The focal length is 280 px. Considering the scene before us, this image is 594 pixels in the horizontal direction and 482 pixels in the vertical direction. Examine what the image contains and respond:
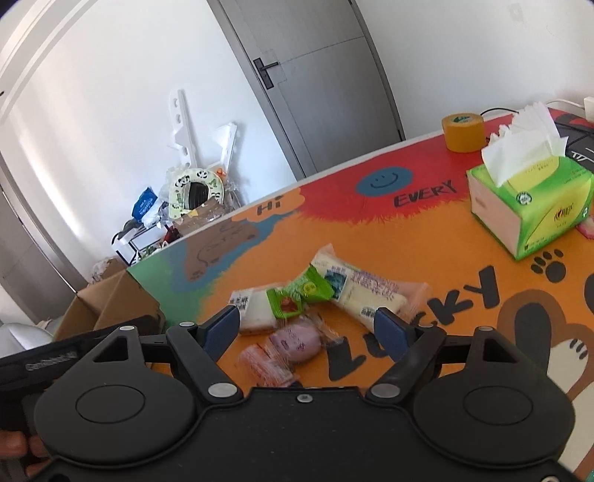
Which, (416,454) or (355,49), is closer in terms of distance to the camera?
(416,454)

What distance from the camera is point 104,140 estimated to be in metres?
1.608

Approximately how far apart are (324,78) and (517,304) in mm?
1814

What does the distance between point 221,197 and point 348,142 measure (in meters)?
0.956

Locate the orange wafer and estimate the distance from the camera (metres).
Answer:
(266,365), 0.219 metres

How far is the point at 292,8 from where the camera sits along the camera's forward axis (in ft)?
4.212

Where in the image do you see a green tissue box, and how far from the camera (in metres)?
(531, 211), 0.174 metres

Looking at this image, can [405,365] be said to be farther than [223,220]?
No

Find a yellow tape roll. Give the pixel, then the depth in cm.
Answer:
[462,131], 37.3 cm

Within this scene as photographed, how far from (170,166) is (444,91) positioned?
71.69 inches

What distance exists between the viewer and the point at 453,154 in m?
0.401

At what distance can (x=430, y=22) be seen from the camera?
0.748 metres

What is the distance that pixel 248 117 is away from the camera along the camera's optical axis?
1.692m

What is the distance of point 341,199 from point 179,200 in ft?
4.858

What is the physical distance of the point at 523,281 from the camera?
191 millimetres

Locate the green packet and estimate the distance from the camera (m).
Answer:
(299,293), 0.252 m

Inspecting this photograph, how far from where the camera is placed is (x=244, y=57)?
4.776 feet

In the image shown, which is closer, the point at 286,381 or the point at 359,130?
the point at 286,381

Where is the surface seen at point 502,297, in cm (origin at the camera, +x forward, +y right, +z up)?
(19.2, 17.1, -4.6)

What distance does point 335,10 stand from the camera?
4.273 ft

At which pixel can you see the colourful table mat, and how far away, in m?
(427, 241), 0.285 m

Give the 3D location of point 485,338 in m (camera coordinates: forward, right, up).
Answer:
(0.075, 0.060, -0.031)

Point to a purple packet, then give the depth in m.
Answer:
(297, 339), 0.226 m
